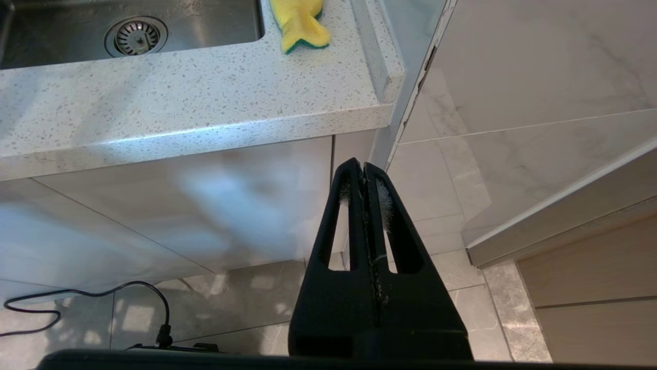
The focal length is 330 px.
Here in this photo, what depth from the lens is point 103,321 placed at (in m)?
1.082

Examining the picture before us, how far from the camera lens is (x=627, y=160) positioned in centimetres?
57.2

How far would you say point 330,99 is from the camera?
1.080 ft

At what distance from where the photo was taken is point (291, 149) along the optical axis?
39.6cm

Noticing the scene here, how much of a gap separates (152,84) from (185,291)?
0.962 meters

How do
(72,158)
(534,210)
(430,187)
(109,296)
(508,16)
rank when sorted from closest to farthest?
(508,16) → (72,158) → (430,187) → (534,210) → (109,296)

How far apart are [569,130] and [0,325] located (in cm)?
160.7

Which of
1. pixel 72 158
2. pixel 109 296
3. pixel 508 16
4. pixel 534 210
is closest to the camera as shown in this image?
pixel 508 16

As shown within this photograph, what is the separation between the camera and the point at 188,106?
0.320 m

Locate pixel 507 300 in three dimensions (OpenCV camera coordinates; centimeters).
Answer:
(60.6, 38.6, 113.6)

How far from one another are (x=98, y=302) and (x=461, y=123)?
1264 mm

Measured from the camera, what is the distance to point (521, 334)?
1.105 meters

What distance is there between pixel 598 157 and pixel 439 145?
0.351 meters

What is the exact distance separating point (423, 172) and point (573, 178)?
15.00 inches

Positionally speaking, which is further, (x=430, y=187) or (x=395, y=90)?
(x=430, y=187)

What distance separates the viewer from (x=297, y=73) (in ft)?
1.112

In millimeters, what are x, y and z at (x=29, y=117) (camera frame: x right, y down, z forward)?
(-286, -68, 308)

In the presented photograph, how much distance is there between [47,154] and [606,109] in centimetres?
61.3

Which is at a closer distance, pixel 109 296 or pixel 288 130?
pixel 288 130

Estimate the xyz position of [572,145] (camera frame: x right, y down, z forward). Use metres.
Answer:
(0.358, -0.064, 0.489)

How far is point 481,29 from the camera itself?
0.791ft

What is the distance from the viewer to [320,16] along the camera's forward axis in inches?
14.10
